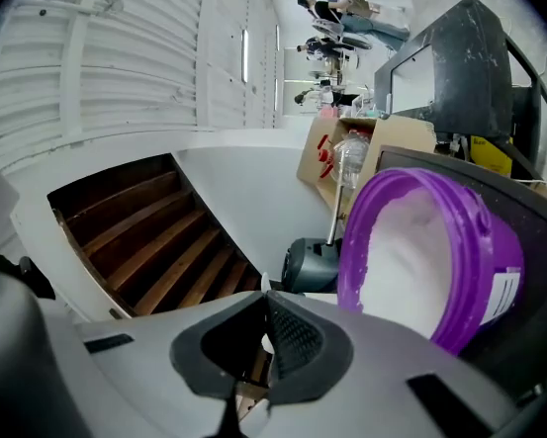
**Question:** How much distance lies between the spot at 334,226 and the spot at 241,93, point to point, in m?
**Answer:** About 3.766 m.

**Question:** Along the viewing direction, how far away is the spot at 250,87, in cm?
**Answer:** 285.4 cm.

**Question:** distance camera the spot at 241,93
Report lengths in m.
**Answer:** Looks like 2.834 m.

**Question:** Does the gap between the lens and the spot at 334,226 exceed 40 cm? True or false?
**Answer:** True

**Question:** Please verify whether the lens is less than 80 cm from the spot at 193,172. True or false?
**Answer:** False

